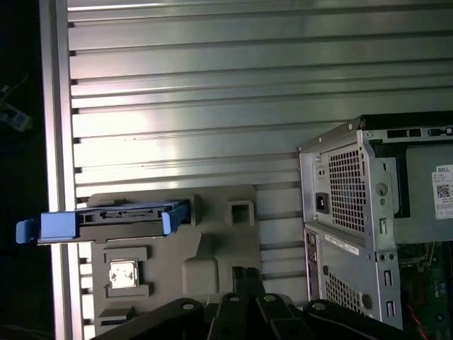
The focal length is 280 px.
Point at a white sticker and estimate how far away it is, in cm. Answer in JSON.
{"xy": [329, 239], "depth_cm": 28.4}
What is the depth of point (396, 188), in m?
0.208
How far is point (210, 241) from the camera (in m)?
0.354
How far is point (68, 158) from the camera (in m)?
0.370
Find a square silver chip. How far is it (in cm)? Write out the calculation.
Pixel: (123, 276)
Opposite edges: (109, 274), (136, 274)
Apparent span = 136 - 109 = 27 px
Real span ~ 3.4 cm
Distance = focal length * real span / apparent span = 280 * 3.4 / 27 = 35.3 cm
